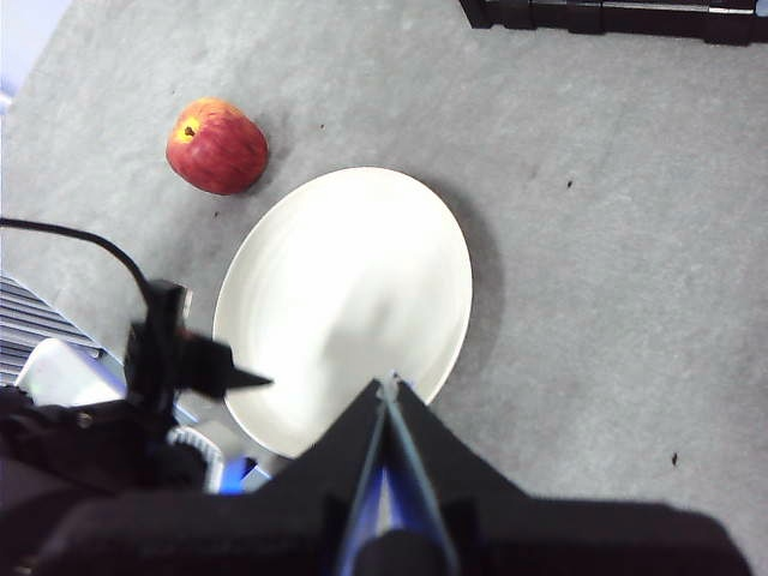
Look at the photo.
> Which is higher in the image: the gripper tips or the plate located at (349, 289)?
the plate located at (349, 289)
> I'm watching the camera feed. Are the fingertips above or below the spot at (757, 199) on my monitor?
below
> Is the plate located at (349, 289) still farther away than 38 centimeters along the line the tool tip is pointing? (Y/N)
N
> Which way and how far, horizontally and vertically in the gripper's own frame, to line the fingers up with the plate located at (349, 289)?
left 3.1 centimeters; down 7.0 centimeters
